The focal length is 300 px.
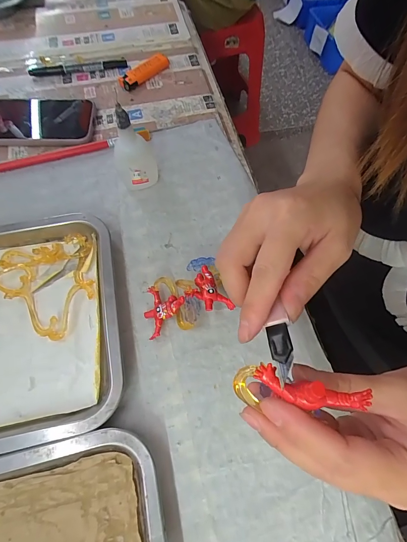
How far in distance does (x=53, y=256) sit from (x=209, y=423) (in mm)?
228

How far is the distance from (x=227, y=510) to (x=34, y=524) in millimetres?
145

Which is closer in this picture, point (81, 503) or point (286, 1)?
point (81, 503)

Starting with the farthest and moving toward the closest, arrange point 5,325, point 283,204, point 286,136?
point 286,136 → point 5,325 → point 283,204

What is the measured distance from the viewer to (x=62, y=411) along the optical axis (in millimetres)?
257

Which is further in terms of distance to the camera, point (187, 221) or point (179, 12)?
point (179, 12)

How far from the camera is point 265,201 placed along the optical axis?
0.173 metres

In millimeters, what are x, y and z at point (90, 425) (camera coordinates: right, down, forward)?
(-90, 123, 239)

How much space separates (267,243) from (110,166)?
283 millimetres

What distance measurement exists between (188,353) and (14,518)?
0.580 feet

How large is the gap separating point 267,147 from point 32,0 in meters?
1.042

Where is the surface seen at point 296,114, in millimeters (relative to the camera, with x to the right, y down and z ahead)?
(499, -843, 1582)

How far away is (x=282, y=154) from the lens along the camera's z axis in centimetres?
139.9

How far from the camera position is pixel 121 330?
0.286 meters

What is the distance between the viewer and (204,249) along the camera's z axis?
0.325 metres

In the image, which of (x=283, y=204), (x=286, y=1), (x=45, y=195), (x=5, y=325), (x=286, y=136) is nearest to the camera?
(x=283, y=204)

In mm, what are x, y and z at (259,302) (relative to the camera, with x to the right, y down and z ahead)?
(29, 17, 154)

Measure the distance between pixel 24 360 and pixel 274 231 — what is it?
258 millimetres

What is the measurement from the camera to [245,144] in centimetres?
144.7

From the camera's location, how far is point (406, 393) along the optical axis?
0.143 metres

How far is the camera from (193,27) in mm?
522

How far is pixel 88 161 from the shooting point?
380 mm

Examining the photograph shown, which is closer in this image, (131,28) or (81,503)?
(81,503)
